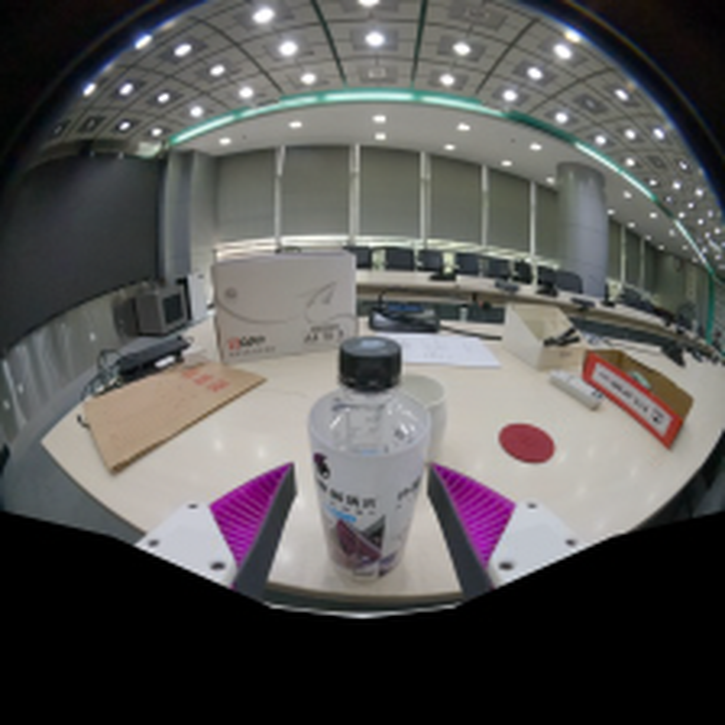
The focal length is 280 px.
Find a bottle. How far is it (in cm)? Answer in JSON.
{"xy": [367, 438], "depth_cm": 12.7}
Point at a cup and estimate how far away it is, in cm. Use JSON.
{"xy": [422, 390], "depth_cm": 34.5}
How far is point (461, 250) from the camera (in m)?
5.208
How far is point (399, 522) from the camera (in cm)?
14.7
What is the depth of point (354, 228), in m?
4.776
